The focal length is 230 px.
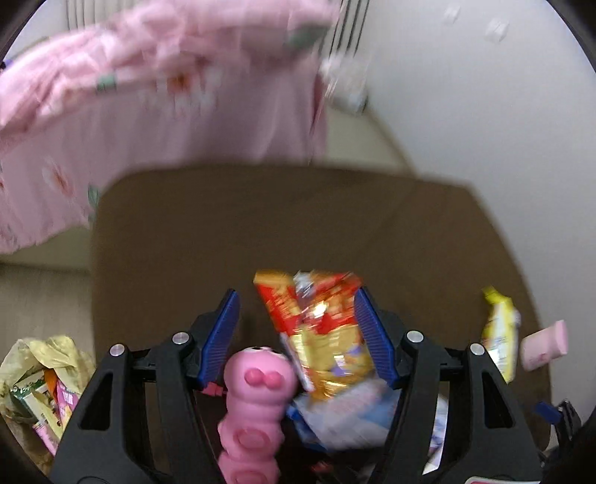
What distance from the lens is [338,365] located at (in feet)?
0.326

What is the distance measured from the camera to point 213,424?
9.1 centimetres

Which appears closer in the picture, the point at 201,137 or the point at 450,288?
the point at 450,288

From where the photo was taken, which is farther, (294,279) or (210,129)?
(210,129)

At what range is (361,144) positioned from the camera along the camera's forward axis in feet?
3.923

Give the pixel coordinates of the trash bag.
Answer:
[41, 376]

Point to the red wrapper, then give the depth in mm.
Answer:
(317, 317), 120 mm

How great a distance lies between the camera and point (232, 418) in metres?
0.084

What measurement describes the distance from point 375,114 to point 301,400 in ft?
5.452

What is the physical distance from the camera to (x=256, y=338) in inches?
5.10

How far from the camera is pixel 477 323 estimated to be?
6.55 inches

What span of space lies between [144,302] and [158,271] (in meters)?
0.025

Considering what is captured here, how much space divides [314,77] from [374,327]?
300 millimetres

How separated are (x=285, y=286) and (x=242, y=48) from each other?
23.8 centimetres

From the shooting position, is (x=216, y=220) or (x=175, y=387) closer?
(x=175, y=387)

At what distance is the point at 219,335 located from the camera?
0.084m

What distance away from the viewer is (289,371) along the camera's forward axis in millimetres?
96

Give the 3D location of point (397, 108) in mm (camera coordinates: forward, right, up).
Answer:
(1114, 610, 779)

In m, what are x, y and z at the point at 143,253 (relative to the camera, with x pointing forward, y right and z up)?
(0.142, -0.112, -0.012)
